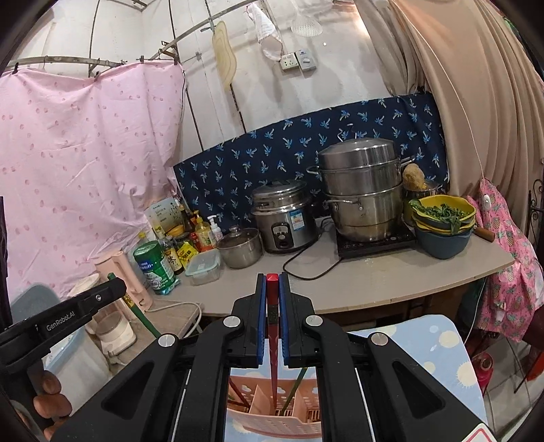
Input: how far is the surface at (x=308, y=158) from the surface at (x=380, y=233) in real life
Tell me briefly.
Output: Best guess: 49.4 centimeters.
Input: Estimate the distance between the camera and the surface at (x=308, y=158). Tell me briefly.
Output: Roughly 93.8 centimeters from the viewpoint.
Input: Which sits closer to the camera, the surface at (x=308, y=245) or the surface at (x=203, y=340), in this frame? Tell me briefly.
Output: Should be the surface at (x=203, y=340).
Input: How far away does the surface at (x=380, y=233) sit from the point where this was shot? Tell me briefly.
Output: It's 63.6 centimeters away.
Input: Find the distance between the surface at (x=365, y=350) and the surface at (x=376, y=294). Tell me briefly.
Output: Estimated: 50.9 centimeters.
Input: Which one's nearer, the surface at (x=376, y=294) or the surface at (x=196, y=113)? Tell me briefly.
Output: The surface at (x=376, y=294) sits closer.
